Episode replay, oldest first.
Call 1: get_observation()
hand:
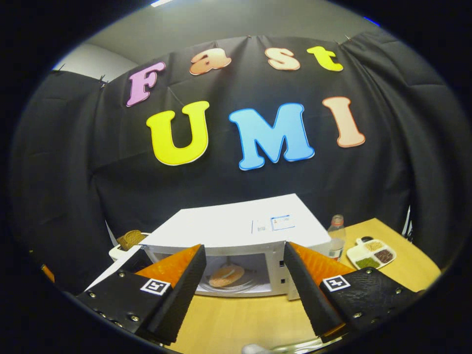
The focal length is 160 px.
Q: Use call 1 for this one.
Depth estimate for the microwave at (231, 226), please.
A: 341 millimeters
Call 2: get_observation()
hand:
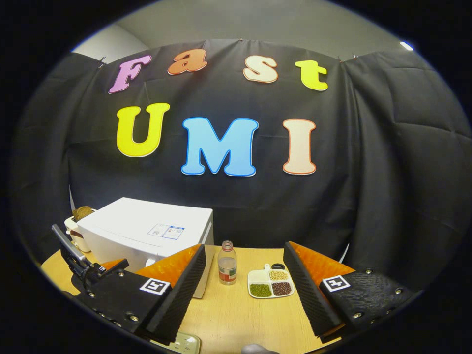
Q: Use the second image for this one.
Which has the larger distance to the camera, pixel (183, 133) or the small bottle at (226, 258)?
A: pixel (183, 133)
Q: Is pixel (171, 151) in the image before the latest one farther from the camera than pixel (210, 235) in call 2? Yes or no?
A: yes
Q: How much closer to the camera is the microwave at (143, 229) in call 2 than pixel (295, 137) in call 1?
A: 261 millimeters
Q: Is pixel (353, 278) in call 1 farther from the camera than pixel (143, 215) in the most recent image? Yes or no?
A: no
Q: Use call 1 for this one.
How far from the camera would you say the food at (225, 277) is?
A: 332 millimeters
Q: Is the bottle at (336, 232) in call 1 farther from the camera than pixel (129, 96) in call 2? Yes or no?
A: no
